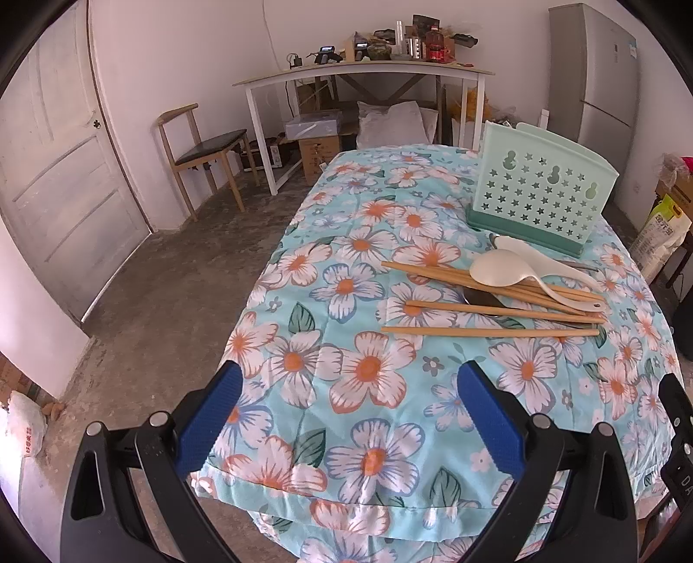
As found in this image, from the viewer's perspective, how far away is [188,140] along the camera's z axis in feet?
4.07

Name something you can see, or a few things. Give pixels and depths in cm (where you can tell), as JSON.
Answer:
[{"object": "mint-green perforated utensil holder", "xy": [542, 195], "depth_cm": 23.6}, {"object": "white desk", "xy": [359, 69], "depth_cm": 83.4}, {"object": "door", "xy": [52, 173]}, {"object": "wooden chair", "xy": [204, 152], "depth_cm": 110.2}]

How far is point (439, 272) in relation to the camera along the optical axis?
240mm

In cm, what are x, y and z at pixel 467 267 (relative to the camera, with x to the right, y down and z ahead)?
(12.3, -2.5, 25.0)

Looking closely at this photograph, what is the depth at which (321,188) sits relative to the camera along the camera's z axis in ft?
1.36

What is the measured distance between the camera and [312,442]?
0.525 feet

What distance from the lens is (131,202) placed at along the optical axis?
1175 mm

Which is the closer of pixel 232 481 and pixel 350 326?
pixel 232 481

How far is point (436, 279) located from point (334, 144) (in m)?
1.32

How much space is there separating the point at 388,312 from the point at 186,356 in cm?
83.6

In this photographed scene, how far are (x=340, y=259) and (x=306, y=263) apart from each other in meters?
0.04

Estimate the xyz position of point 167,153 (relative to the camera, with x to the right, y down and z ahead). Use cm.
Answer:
(-94.7, -73.3, 103.7)

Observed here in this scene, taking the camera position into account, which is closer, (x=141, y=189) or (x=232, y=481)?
(x=232, y=481)

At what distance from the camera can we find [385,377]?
188mm

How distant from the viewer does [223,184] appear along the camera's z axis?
165.5 cm

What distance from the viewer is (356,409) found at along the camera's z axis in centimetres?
17.5
